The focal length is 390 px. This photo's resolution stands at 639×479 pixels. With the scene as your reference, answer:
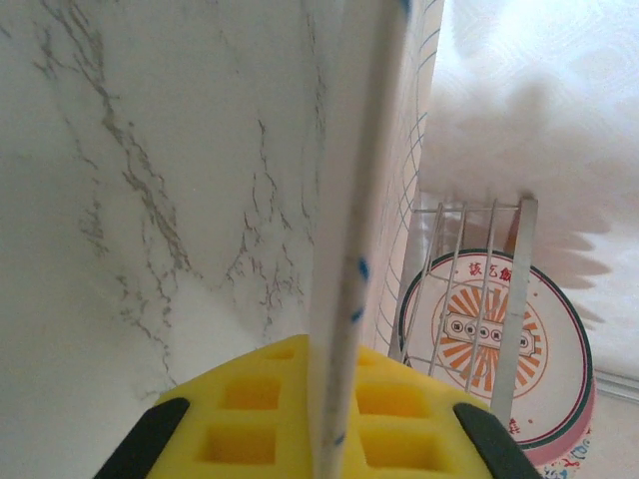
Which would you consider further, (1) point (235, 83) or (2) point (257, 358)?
(1) point (235, 83)

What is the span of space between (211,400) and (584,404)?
0.40 m

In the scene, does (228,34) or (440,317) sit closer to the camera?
(228,34)

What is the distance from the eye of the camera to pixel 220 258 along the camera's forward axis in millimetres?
120

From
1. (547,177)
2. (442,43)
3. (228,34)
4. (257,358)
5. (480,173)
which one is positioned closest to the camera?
(257,358)

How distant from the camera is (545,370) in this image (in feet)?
1.17

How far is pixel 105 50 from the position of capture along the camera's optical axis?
75 mm

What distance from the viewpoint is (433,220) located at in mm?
416

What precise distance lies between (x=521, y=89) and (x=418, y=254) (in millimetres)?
178

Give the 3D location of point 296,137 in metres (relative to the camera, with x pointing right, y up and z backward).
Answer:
(-0.008, 0.038, -0.150)

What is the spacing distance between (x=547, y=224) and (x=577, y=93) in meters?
0.17

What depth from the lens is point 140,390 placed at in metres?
0.10

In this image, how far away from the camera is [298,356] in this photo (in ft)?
0.27

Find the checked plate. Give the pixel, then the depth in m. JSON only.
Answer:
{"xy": [349, 250], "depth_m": 0.049}

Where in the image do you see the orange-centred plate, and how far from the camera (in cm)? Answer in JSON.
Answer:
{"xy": [555, 344], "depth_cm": 36.6}

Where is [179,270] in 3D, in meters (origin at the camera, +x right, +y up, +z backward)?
(-0.037, -0.009, -0.104)

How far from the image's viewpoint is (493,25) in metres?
0.26

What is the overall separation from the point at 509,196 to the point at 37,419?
403mm

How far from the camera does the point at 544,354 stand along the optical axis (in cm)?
36.4
